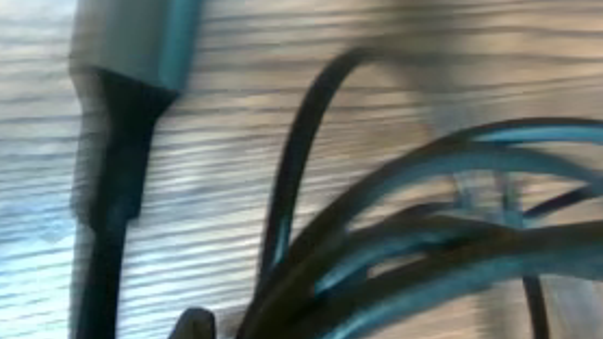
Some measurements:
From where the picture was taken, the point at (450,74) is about 0.227 m away.
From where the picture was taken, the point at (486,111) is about 0.239 m away.
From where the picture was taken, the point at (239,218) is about 0.212 m away.
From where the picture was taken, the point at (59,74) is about 0.173 m away.
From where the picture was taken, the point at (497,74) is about 0.235 m away.
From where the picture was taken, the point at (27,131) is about 0.175 m away.
